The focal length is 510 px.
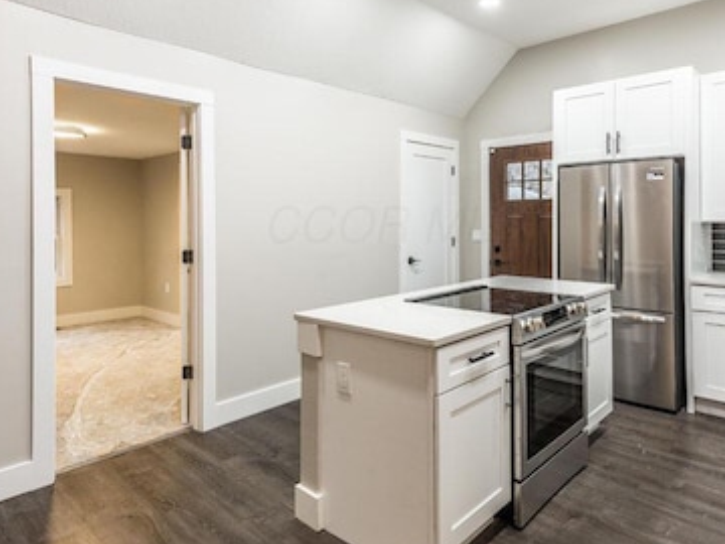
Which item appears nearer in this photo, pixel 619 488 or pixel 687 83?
pixel 619 488

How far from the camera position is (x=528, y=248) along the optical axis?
195 inches

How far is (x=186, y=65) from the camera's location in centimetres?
326

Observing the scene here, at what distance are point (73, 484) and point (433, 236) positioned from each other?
3.50m

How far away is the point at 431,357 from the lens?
6.19ft

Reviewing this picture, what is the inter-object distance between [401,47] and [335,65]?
25.0 inches

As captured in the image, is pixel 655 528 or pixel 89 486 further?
pixel 89 486

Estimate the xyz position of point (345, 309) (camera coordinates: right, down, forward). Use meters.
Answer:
(-0.07, 0.16, 2.47)

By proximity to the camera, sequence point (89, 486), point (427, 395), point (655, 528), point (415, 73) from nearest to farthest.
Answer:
point (427, 395), point (655, 528), point (89, 486), point (415, 73)

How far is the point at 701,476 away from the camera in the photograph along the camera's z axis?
2.70 m

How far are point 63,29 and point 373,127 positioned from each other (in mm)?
2434

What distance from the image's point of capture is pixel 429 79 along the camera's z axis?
464 cm

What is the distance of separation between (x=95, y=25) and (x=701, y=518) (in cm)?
395

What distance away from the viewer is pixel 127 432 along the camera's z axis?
3.57m

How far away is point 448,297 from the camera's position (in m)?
2.69

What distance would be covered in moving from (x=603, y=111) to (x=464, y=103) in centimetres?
173

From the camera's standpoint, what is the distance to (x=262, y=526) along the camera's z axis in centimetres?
247

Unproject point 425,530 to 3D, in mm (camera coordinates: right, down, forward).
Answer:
(245, 937, 1981)

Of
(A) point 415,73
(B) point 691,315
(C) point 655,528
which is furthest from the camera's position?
(A) point 415,73

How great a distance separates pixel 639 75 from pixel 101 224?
697 centimetres

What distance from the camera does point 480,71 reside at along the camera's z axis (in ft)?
16.1

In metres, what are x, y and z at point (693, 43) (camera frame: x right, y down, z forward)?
(2.67, -1.84, 3.79)
